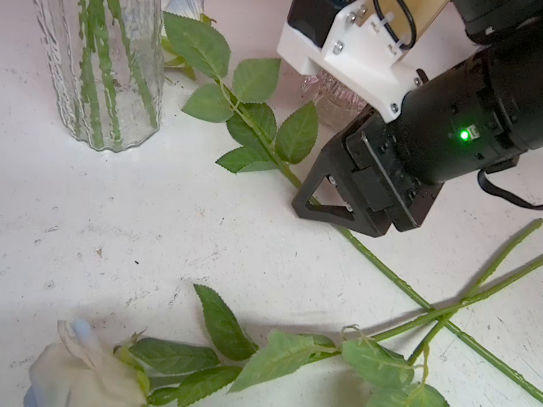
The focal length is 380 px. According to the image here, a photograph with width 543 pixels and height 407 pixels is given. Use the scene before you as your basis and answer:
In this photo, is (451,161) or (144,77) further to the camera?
(144,77)

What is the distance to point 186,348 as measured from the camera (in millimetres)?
225

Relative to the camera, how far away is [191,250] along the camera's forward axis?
27.2 centimetres

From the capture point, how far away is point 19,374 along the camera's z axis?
20.4 centimetres

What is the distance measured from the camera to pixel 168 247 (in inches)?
10.56

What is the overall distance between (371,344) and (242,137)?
19.4 centimetres

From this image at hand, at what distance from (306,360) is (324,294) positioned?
0.198 feet

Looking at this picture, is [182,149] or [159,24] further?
[182,149]

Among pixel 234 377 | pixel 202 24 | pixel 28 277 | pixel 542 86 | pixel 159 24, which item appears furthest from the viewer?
pixel 202 24

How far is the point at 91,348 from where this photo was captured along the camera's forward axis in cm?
17.3

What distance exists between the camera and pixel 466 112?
205 mm

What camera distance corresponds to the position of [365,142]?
233mm

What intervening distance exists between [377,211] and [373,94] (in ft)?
0.244

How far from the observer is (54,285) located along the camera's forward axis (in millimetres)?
234

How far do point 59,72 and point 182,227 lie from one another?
123mm

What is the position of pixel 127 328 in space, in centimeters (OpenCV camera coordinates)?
(-8.9, 7.2, 23.1)

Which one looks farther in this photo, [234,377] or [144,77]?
[144,77]

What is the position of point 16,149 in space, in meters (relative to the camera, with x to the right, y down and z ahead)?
(-0.187, -0.037, 0.281)

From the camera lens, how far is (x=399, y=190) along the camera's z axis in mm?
239

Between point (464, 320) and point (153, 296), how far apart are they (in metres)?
0.237

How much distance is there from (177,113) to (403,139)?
0.198 m

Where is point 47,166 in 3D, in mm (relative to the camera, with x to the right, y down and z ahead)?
(-164, -25, 279)

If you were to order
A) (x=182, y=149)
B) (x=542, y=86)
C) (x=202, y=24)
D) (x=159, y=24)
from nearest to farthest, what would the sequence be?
1. (x=542, y=86)
2. (x=159, y=24)
3. (x=202, y=24)
4. (x=182, y=149)
